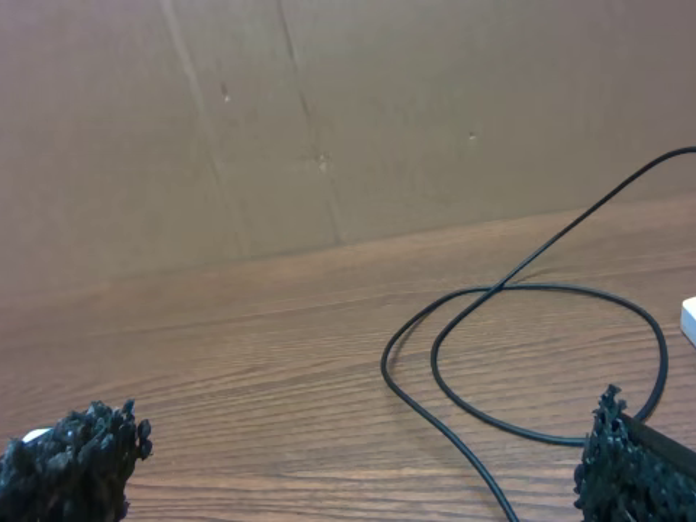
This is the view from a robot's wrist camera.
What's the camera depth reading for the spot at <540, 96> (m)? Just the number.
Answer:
0.537
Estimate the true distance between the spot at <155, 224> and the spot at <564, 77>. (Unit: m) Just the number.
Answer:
0.584
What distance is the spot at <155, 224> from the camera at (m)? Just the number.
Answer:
0.708
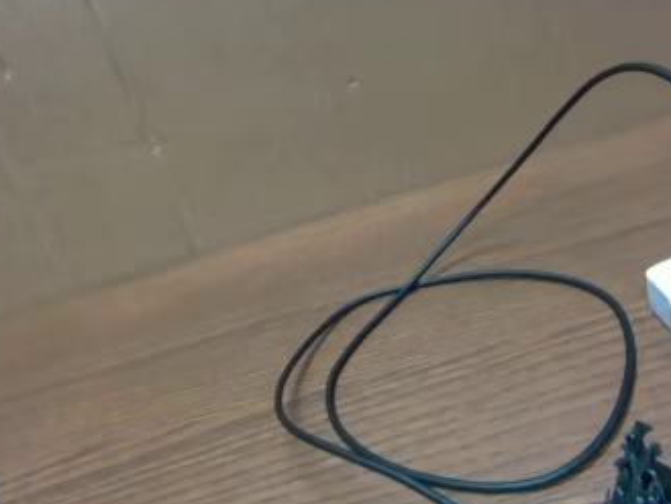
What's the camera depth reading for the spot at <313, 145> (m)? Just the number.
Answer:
0.609
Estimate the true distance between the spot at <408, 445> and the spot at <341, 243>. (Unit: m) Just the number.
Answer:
0.255
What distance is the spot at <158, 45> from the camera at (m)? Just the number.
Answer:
0.569
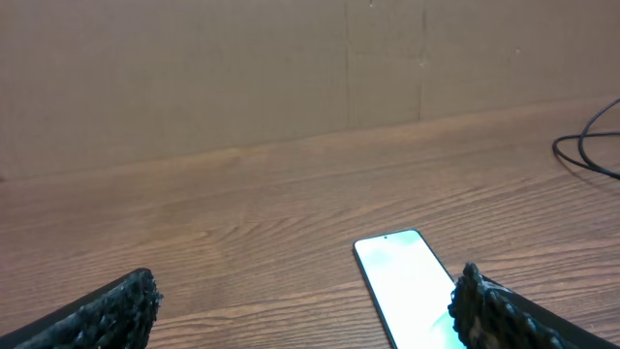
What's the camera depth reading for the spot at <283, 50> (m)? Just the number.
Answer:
0.560
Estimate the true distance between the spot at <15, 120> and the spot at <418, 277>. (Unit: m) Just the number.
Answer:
0.698
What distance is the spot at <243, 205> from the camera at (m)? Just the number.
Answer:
0.447
